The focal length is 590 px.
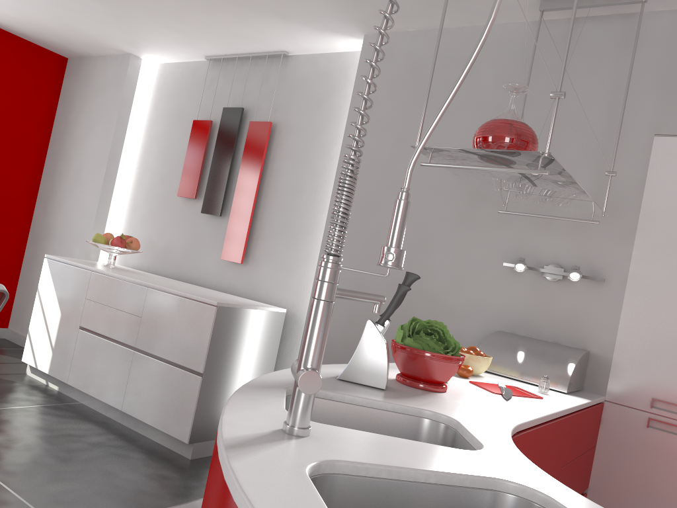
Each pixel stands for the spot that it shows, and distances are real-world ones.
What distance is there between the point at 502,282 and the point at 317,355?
201 centimetres

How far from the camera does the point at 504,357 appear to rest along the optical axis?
8.16ft

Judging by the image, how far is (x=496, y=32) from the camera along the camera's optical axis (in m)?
3.04

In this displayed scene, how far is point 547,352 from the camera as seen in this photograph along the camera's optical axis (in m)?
2.47

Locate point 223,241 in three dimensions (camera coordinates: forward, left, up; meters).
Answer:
(4.22, 0.82, 0.09)

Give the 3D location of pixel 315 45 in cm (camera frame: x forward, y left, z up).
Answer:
(384, 15, 137)

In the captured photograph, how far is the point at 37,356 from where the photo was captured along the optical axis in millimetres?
4113

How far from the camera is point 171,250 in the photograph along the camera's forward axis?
452cm

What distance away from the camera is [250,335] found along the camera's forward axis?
3.48 m

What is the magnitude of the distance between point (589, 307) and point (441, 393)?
1203 mm

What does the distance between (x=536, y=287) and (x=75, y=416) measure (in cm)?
278

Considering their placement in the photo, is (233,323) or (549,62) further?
(233,323)

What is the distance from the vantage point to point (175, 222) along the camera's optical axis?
4537 mm

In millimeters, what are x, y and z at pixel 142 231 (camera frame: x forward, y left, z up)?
(4747, 1587, 179)

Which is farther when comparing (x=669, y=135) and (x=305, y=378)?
(x=669, y=135)

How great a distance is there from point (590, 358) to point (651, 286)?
0.40 metres

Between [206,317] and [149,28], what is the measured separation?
2.24 m

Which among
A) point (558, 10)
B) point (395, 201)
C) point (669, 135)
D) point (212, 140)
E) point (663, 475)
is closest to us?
point (395, 201)

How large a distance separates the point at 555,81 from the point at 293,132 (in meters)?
1.79

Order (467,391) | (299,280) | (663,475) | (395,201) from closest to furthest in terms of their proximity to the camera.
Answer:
(395,201)
(467,391)
(663,475)
(299,280)

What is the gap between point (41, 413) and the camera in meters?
3.48

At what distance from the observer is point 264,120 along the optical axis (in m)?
4.16

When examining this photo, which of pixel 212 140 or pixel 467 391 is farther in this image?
pixel 212 140
